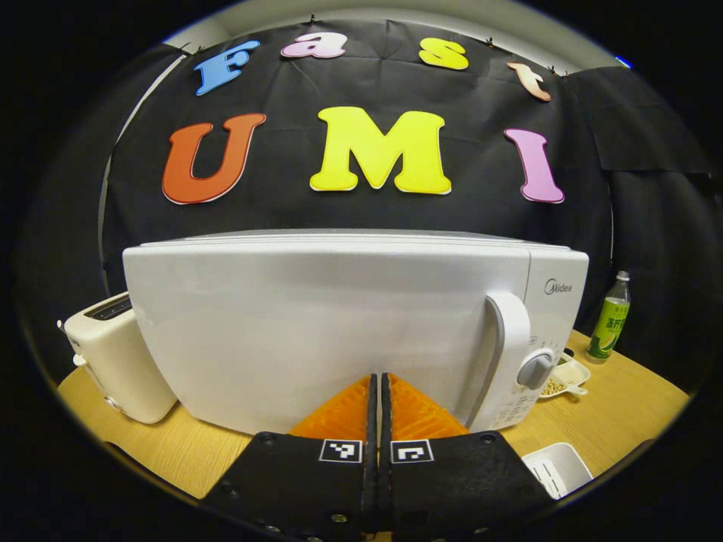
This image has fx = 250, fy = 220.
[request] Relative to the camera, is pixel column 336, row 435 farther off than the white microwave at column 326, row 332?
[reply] no
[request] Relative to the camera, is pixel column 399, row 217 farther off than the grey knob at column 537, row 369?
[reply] yes
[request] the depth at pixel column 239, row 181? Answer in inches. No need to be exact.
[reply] Pixel column 239, row 181 sits about 19 inches away.
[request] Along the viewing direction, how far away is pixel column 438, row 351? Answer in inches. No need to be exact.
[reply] Depth: 5 inches.
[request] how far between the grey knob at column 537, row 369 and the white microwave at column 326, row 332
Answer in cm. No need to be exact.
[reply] Just about 17 centimeters.
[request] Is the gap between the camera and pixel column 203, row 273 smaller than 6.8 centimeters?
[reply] no
